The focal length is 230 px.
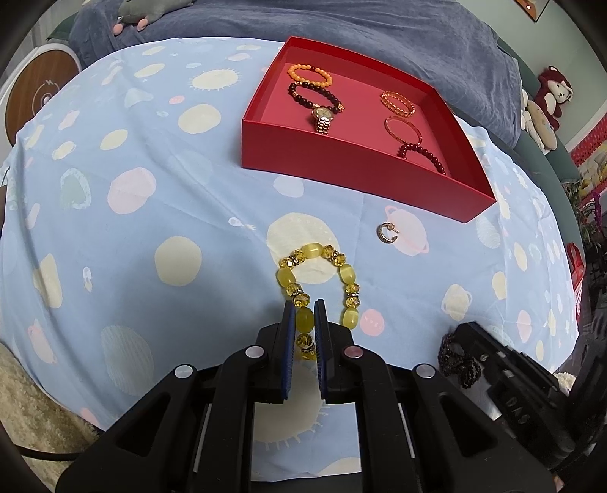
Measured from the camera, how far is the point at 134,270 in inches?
4.90

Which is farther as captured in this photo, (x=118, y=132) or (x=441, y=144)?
(x=441, y=144)

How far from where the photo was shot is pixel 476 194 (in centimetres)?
16.8

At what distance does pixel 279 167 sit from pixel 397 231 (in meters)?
0.109

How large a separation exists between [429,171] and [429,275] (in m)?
0.085

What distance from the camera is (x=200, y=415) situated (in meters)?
0.058

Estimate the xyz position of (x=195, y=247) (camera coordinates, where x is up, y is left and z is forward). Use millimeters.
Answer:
(0, 71, 142)

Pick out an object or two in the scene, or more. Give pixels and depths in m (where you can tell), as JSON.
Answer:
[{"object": "watch", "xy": [323, 118], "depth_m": 0.203}, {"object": "tabletop", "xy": [152, 197], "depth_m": 0.148}, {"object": "yellow bead bracelet", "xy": [318, 281]}, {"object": "small hoop earring", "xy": [386, 231]}, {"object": "red box", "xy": [341, 167], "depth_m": 0.167}]

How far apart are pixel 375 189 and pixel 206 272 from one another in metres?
0.146

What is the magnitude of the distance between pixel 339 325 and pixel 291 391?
0.060m

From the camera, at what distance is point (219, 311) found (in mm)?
130

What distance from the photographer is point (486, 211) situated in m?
0.236

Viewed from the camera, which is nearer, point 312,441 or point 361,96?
point 312,441

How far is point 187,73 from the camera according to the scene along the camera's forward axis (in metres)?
0.225

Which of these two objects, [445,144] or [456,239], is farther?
[445,144]

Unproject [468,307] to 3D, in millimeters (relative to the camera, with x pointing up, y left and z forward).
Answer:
(-57, -154, 174)

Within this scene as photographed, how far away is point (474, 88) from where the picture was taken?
0.708 metres

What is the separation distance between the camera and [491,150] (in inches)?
13.27
